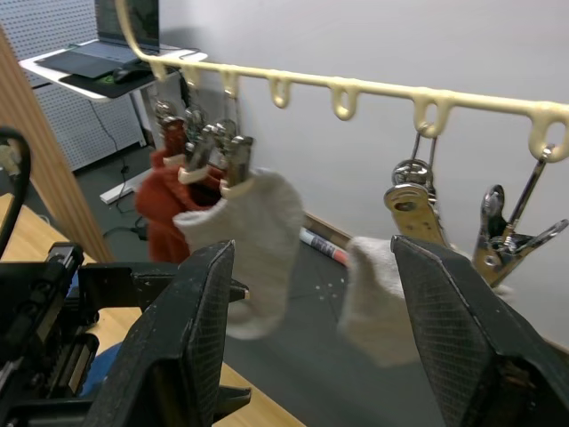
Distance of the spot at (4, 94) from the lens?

405 millimetres.

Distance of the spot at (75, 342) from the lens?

164 millimetres.

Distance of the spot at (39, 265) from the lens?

149 millimetres.

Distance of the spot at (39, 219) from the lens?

500 millimetres.

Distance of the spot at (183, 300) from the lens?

71 millimetres.

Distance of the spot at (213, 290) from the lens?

79 millimetres.

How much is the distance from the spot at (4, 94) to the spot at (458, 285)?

520 millimetres.

